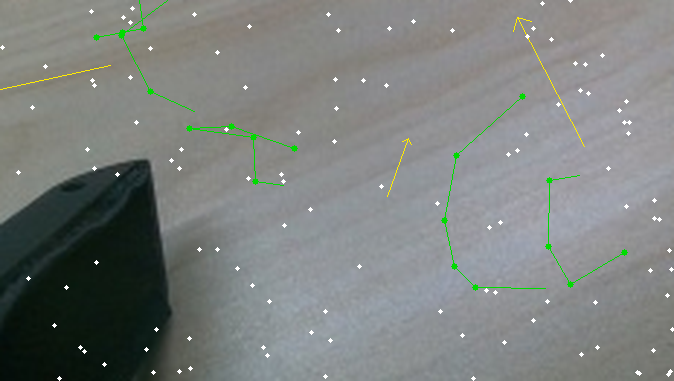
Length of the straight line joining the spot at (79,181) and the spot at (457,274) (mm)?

56

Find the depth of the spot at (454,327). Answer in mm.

98

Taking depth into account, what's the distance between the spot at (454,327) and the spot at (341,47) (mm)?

55

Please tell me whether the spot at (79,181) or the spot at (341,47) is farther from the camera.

spot at (341,47)

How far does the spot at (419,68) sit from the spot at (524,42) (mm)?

21

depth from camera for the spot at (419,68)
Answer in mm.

116

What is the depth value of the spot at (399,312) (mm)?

99

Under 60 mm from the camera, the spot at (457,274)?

No.

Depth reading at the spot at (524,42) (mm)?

116

